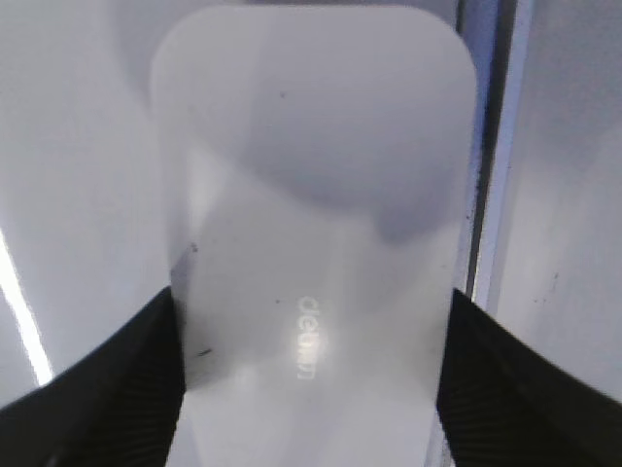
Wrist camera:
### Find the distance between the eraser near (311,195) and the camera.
9.5 cm

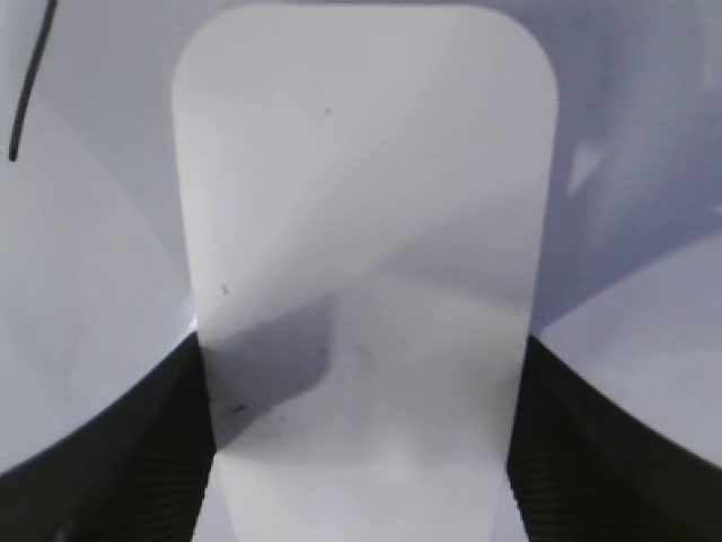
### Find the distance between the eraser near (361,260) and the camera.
9.7 cm

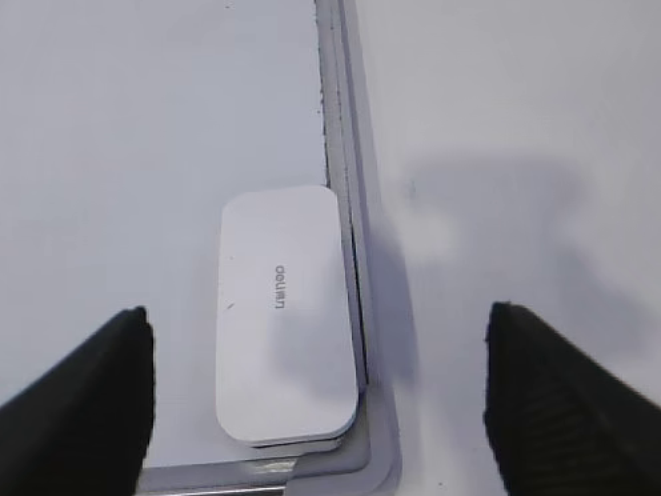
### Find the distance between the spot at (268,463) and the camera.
29.1 cm

